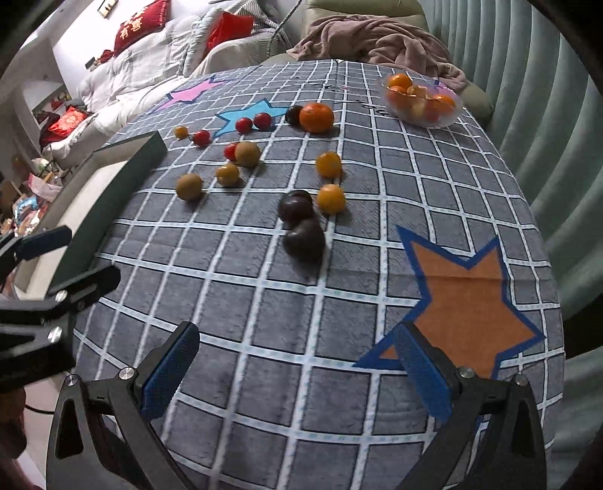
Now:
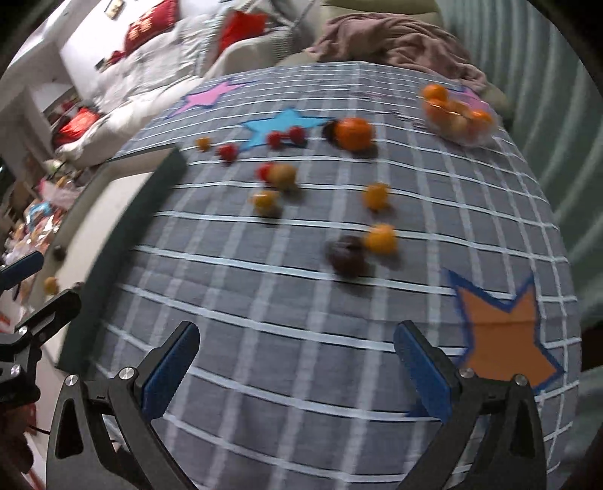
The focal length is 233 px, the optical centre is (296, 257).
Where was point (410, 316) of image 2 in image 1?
[359, 266]
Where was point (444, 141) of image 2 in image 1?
[406, 124]
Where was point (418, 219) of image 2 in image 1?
[372, 184]
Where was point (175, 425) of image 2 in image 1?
hidden
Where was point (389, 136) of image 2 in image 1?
[351, 120]
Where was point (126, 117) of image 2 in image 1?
[113, 116]
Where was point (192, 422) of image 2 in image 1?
hidden
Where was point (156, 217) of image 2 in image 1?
[135, 195]
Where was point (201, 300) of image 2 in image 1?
[164, 258]
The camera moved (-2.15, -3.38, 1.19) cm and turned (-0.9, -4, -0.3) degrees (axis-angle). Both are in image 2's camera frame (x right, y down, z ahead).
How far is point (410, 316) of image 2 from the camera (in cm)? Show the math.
Match in image 1: (359, 266)
Lens distortion: too large to triangulate
Depth by eye ≈ 13.2 cm
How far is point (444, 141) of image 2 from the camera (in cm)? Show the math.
Match in image 1: (406, 124)
Lens distortion: too large to triangulate
Depth by eye ≈ 21.9 cm
